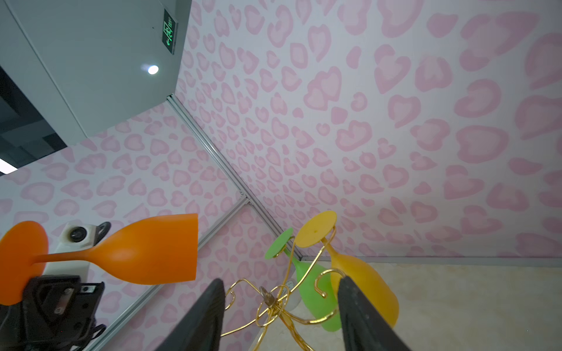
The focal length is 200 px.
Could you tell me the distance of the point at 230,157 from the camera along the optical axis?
0.91 meters

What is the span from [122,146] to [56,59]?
1.52m

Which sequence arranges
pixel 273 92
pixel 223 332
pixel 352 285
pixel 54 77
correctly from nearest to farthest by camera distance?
pixel 352 285
pixel 273 92
pixel 223 332
pixel 54 77

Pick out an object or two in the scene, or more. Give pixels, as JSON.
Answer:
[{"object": "wine glass rack", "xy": [274, 303]}]

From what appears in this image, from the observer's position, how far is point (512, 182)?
1.160 feet

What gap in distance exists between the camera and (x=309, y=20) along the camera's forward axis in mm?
422

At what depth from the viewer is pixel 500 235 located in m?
0.41

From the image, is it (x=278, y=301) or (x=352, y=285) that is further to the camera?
(x=278, y=301)

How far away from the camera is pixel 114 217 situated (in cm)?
70.3

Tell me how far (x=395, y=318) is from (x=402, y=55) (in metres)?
0.41

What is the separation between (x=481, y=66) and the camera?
30.4 cm

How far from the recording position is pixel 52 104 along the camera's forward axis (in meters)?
1.77

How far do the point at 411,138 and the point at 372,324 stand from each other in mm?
450

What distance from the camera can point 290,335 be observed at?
63.7 cm

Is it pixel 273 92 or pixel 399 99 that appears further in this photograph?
pixel 273 92

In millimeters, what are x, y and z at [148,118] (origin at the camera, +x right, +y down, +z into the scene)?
(-566, -238, 848)

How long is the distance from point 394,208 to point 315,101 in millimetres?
342

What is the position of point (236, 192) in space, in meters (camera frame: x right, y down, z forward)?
(-0.208, 0.073, 0.959)
